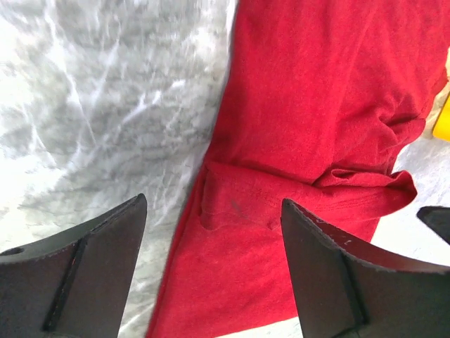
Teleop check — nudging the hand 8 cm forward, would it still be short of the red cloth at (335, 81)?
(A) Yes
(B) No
A
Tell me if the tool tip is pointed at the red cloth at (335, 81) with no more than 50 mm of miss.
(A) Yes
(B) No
B
